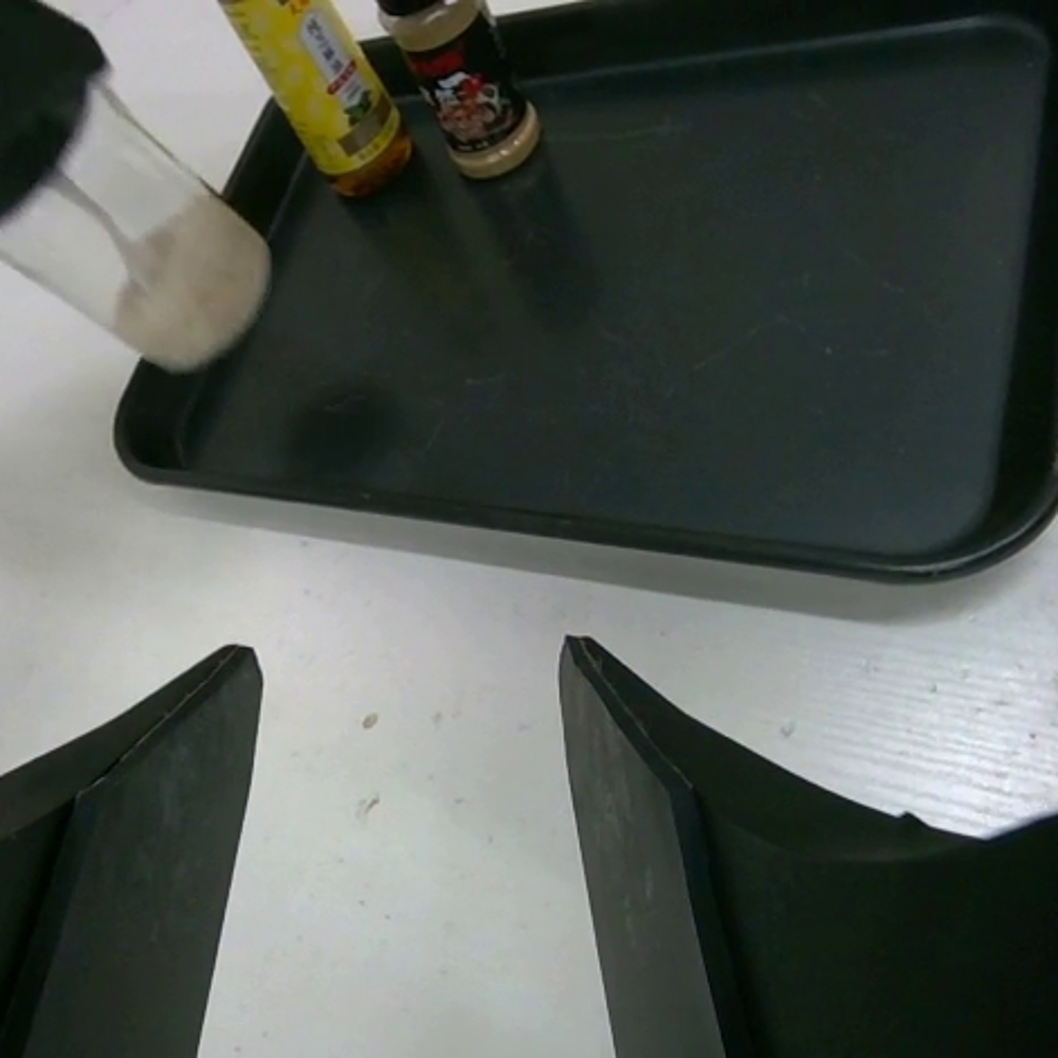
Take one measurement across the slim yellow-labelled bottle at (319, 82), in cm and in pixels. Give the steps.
Physical span ≈ 4.0 cm
Edge pixels: (282, 105), (365, 56)
Span in pixels = √((365 − 282)² + (105 − 56)²) = 96 px
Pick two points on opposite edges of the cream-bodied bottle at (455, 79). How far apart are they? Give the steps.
Physical span ≈ 3.4 cm
Edge pixels: (424, 95), (504, 55)
Span in pixels = √((504 − 424)² + (95 − 55)²) = 89 px
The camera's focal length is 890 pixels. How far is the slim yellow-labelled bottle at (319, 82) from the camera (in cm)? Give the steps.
Depth = focal length × physical span ÷ span in pixels = 890 × 4.0 ÷ 96 = 37.1 cm
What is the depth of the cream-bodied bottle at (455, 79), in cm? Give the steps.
Depth = focal length × physical span ÷ span in pixels = 890 × 3.4 ÷ 89 = 34.0 cm
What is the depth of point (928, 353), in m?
0.265
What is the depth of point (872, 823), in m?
0.074
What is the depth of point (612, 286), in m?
0.327
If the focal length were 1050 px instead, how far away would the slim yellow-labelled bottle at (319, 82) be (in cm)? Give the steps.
Depth = focal length × physical span ÷ span in pixels = 1050 × 4.0 ÷ 96 = 43.8 cm
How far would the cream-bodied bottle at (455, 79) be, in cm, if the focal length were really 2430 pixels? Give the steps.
Depth = focal length × physical span ÷ span in pixels = 2430 × 3.4 ÷ 89 = 92.8 cm
